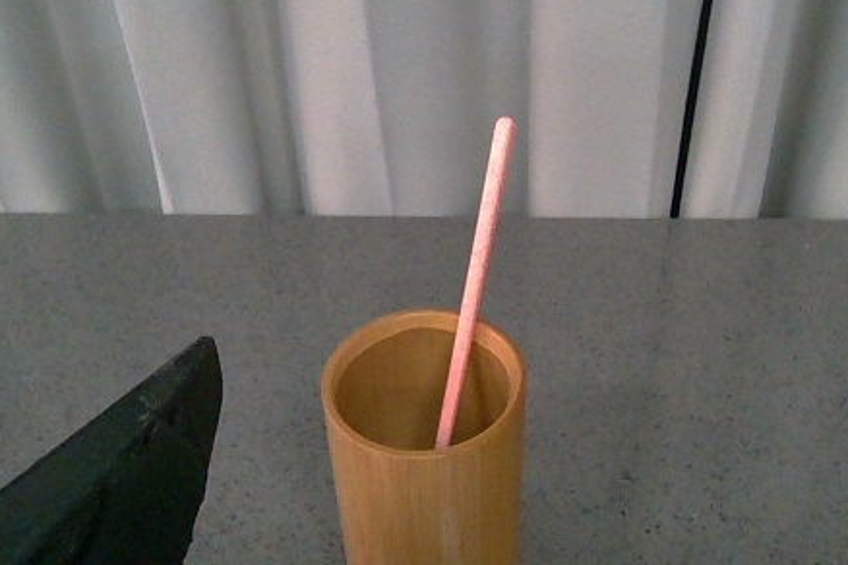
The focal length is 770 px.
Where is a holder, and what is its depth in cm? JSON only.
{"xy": [423, 475], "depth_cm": 27.8}
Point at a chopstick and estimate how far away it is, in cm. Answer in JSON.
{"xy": [477, 275], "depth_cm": 32.4}
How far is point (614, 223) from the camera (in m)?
0.638
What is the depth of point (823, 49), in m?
0.609
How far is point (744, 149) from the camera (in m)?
0.613
